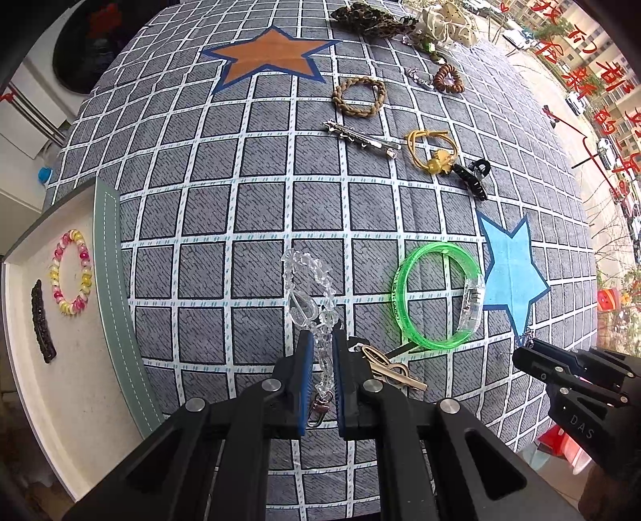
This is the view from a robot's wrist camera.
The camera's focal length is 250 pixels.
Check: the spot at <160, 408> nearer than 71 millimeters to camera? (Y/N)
N

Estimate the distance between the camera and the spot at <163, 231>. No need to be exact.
153 millimeters

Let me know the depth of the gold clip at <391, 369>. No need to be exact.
160 millimeters

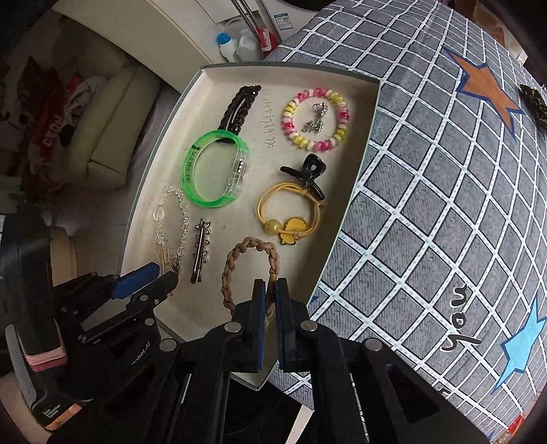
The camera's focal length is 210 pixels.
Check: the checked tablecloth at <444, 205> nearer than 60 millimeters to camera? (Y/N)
N

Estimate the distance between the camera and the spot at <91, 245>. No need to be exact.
1272 millimeters

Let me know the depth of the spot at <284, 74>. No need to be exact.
176 millimeters

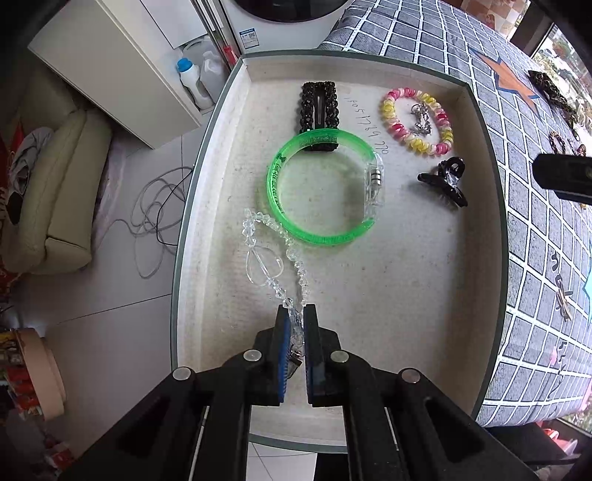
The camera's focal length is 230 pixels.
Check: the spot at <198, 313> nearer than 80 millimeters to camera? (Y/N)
N

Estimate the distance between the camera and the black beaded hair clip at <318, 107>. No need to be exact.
156 millimeters

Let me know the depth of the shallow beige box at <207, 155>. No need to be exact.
141 millimeters

